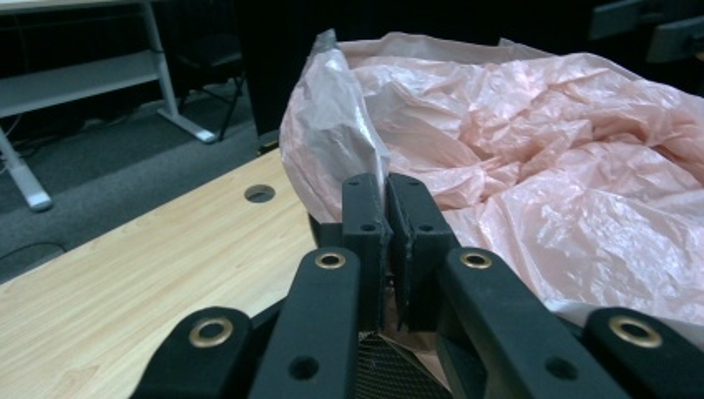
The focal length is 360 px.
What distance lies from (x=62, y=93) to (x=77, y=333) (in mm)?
1765

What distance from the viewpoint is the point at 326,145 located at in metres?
0.144

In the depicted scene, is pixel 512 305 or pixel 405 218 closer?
pixel 512 305

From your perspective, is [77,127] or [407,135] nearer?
[407,135]

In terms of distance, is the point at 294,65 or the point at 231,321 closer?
the point at 231,321

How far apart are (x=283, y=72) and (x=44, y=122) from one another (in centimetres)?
134.7

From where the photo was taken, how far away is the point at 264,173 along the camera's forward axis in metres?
0.635

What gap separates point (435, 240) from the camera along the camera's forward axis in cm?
8.3

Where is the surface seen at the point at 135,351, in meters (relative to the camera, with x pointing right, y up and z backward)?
(-0.225, -0.157, -0.371)

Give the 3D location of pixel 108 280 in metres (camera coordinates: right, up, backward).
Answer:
(-0.299, -0.098, -0.438)

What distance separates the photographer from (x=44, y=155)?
5.690 ft

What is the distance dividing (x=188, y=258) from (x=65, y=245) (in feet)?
3.894

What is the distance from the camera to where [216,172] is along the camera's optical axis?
1.729 metres

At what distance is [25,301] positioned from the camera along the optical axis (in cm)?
40.7

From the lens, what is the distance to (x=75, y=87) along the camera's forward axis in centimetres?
168.4

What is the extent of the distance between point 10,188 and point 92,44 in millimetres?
784

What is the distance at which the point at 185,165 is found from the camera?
1754mm
